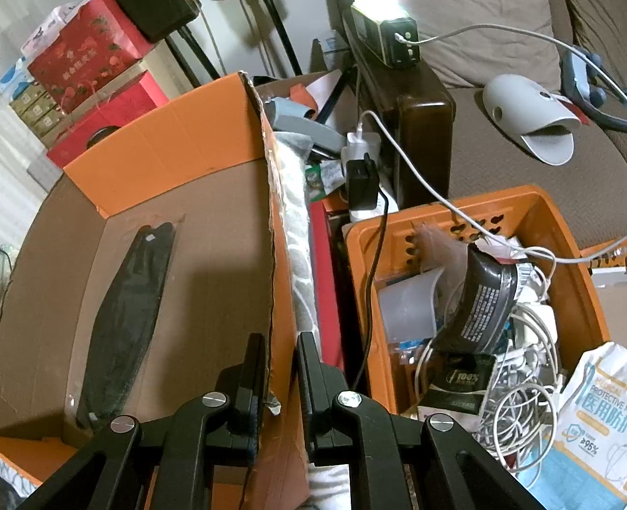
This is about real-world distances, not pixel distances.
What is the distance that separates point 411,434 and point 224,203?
0.810ft

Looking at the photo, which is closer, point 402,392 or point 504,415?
point 504,415

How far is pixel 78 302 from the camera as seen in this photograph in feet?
0.802

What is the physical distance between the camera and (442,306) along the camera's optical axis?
0.268 meters

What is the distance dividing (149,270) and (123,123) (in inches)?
20.05

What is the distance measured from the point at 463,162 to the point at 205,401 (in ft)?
1.716

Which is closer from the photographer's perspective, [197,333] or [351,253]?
[197,333]

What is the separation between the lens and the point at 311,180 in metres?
0.524

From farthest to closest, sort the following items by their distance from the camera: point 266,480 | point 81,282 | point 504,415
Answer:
point 81,282, point 504,415, point 266,480

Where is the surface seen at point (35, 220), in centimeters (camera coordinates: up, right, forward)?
(4.0, -28.1, 20.7)

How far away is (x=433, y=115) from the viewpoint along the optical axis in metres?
0.316

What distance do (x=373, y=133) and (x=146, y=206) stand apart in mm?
338

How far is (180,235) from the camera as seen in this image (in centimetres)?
25.9

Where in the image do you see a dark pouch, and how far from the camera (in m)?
(481, 301), 0.214 m

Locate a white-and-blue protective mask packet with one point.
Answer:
[608,437]

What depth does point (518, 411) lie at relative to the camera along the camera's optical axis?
0.661 feet

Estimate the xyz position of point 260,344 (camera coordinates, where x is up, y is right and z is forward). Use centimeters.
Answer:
(-3.0, -1.8, 9.7)

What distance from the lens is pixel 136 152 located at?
257 millimetres

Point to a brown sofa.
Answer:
(505,4)

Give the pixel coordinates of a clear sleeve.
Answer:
(125, 316)

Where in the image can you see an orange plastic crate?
(579,276)

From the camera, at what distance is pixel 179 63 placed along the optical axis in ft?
2.361

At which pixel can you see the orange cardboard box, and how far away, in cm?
[170,155], 26.9 cm
